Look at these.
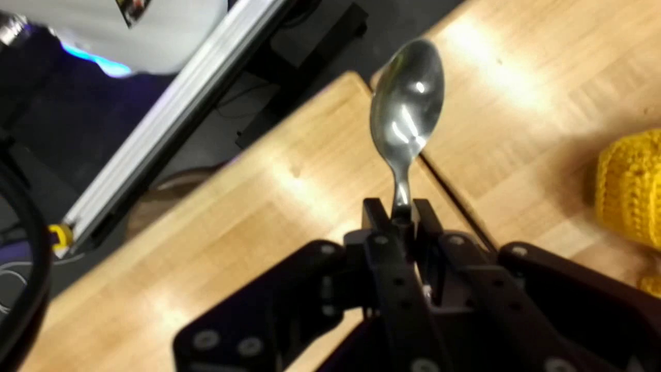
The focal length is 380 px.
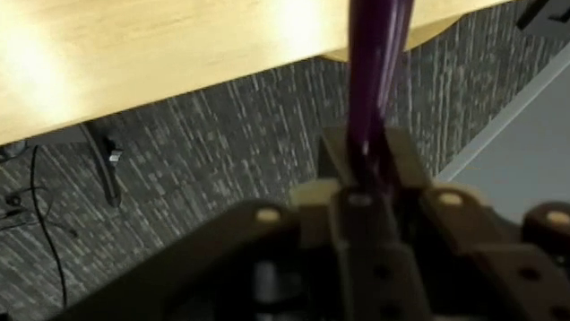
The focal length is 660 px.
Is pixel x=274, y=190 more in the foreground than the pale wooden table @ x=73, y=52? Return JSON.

{"value": false}

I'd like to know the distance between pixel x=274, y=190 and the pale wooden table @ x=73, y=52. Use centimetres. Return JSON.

{"value_cm": 207.2}

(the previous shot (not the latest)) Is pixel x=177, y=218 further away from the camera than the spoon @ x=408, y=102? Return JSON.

{"value": true}

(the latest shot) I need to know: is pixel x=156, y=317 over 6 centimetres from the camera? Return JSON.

{"value": true}

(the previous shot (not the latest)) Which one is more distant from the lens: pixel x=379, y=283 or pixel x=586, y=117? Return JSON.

{"value": "pixel x=586, y=117"}

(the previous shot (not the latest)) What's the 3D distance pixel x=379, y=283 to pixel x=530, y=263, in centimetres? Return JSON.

{"value_cm": 5.0}

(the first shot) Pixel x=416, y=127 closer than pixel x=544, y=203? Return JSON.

{"value": true}

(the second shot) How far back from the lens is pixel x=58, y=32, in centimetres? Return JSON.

{"value_cm": 29.7}

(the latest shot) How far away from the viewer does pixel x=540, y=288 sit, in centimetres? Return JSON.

{"value_cm": 9.9}

